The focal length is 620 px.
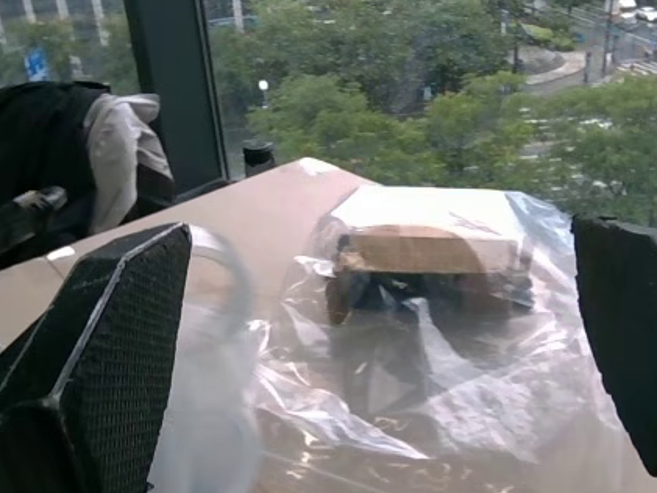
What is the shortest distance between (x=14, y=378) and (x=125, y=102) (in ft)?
3.568

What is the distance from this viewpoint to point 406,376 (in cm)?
40.6

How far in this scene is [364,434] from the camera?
0.378 m

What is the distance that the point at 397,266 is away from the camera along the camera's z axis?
46.3cm

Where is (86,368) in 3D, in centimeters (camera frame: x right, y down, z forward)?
(-2.6, 1.3, 6.6)

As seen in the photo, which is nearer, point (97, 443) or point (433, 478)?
point (97, 443)

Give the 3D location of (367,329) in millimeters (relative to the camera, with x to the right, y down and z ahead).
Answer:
(26, 58, 442)

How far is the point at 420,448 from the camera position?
363mm

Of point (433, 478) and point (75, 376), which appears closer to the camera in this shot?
point (75, 376)

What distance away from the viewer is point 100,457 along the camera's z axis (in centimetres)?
6.8

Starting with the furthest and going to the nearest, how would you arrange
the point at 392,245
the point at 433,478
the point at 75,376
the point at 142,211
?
the point at 142,211 → the point at 392,245 → the point at 433,478 → the point at 75,376

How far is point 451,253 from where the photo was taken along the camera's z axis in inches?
18.30

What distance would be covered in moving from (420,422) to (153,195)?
845 millimetres

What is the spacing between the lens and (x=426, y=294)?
0.451m

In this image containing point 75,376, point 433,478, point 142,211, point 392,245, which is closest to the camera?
point 75,376

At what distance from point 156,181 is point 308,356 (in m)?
0.763

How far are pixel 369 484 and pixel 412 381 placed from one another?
0.235 ft

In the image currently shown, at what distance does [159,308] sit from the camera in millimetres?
89

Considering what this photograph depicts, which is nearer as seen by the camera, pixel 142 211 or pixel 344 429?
pixel 344 429

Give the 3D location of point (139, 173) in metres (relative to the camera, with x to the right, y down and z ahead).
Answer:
(-0.331, -0.126, 1.077)

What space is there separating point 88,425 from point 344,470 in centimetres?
32.2

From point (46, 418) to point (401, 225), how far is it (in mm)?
439

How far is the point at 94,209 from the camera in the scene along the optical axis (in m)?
1.013
